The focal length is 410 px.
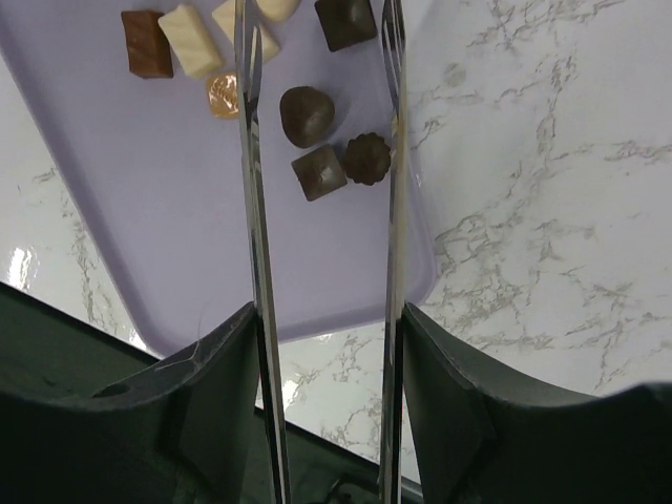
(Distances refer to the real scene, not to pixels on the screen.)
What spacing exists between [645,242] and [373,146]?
0.623 ft

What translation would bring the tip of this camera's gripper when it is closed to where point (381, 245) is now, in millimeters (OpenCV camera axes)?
(34, -26, 127)

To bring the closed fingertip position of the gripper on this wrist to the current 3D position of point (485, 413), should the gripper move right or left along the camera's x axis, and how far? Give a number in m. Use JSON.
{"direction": "right", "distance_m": 0.025}

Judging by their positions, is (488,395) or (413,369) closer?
(488,395)

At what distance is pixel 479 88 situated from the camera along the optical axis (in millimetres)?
243

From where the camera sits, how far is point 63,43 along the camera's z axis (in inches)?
9.83

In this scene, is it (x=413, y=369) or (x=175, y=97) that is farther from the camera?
(x=175, y=97)

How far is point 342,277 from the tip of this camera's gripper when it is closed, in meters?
0.137

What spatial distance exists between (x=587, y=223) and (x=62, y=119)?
348 mm

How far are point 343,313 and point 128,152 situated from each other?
0.181 meters

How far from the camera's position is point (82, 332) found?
1.050 feet

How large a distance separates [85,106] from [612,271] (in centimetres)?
36.3

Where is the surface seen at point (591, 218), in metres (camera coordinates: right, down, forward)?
(0.166, -0.022, 0.262)

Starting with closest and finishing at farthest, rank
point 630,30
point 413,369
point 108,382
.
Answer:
point 413,369 < point 630,30 < point 108,382

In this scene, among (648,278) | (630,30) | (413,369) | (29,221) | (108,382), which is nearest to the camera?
(413,369)

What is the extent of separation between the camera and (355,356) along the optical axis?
12.17 inches

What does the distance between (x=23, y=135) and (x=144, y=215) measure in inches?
3.73

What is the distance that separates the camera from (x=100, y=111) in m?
0.262

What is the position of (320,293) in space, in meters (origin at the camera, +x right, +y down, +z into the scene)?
(-0.009, 0.029, 0.291)

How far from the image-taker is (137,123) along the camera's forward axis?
26.2 centimetres

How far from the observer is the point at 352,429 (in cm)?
33.2

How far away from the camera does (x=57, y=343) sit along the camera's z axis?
1.061 feet

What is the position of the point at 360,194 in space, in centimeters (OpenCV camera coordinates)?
(1.7, -3.8, 26.6)

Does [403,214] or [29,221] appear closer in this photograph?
[403,214]

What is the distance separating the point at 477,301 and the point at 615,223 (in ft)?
0.330

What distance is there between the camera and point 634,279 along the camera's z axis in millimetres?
273

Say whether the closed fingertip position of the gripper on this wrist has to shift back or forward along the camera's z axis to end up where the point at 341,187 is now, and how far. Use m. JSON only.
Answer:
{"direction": "forward", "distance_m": 0.117}
